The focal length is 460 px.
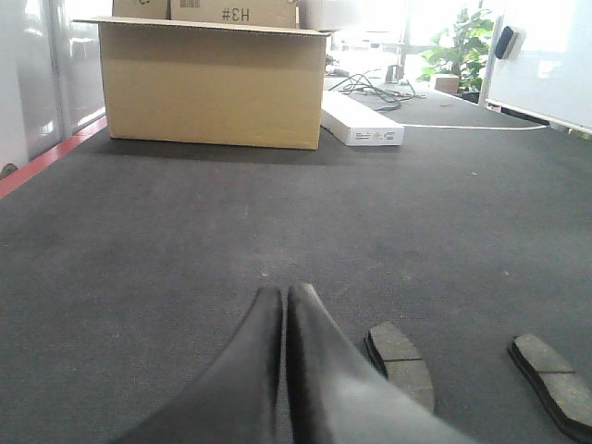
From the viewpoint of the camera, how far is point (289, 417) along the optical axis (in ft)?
0.93

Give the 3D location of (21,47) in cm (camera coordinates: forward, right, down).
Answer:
(84.6, -48.2, -28.4)

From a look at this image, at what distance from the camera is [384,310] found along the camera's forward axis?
442mm

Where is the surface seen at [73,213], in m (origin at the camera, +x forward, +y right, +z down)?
(0.620, -0.284, 0.015)

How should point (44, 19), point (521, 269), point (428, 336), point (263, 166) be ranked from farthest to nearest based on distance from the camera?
point (44, 19), point (263, 166), point (521, 269), point (428, 336)

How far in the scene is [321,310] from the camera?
0.10m

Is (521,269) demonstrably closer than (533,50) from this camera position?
Yes

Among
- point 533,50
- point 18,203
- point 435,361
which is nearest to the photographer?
point 435,361

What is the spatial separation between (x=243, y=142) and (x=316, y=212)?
1.258ft

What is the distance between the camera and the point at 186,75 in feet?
3.08

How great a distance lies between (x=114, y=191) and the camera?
0.71 metres

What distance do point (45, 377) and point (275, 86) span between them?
2.400ft

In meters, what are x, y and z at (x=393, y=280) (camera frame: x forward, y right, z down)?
(0.495, 0.119, 0.085)

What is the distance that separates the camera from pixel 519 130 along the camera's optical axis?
134.6cm

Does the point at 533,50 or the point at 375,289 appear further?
the point at 533,50

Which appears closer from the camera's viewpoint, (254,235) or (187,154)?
(254,235)

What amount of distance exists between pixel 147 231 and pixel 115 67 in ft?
1.64

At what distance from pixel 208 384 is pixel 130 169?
0.79m

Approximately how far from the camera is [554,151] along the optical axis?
3.680 ft

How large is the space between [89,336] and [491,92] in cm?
180.8

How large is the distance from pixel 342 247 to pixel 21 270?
355 mm

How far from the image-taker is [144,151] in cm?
92.6

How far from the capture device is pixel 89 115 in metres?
1.17
